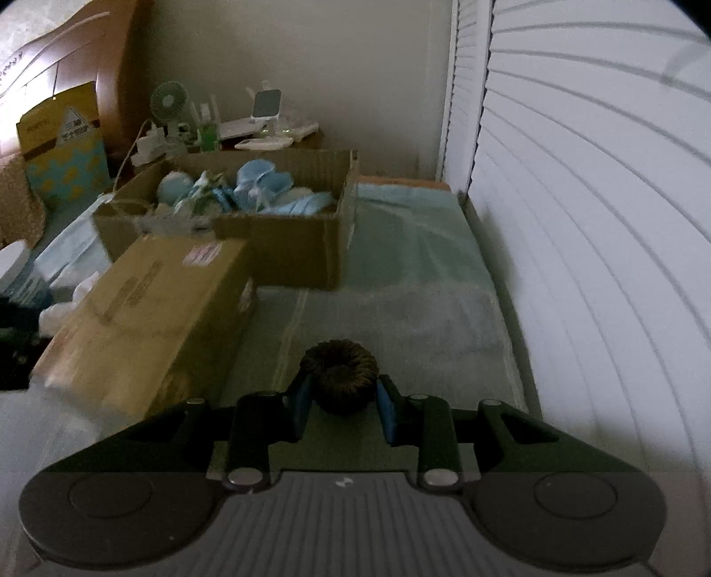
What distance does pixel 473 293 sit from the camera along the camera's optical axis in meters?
0.24

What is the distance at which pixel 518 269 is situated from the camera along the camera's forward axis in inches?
9.44

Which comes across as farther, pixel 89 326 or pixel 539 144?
pixel 539 144

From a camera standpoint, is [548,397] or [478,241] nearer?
[548,397]

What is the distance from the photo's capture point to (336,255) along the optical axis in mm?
218

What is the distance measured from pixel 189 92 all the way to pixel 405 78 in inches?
24.28

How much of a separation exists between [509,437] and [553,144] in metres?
0.20

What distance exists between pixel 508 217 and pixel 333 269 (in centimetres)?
16.9

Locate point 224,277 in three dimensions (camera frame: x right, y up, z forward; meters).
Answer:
(-0.066, 0.016, 0.174)

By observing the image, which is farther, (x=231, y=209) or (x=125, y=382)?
(x=231, y=209)

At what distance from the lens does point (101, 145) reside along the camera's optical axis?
63.2 cm

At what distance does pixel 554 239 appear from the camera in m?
0.18

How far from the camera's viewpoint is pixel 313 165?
11.78 inches

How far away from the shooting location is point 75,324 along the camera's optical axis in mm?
139

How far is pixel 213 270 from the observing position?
17.4 centimetres

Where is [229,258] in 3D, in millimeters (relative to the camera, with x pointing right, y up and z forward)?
(-67, 28, 183)

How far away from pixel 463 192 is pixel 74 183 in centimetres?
90.9

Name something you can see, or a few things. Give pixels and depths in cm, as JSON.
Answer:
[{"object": "green blanket", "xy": [400, 289], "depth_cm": 24.0}, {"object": "closed tan carton", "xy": [151, 311], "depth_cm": 14.8}, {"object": "scrunchie", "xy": [340, 369], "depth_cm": 13.5}, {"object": "small fan", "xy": [169, 102], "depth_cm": 59.3}, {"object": "open cardboard box", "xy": [285, 249], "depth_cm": 21.6}]
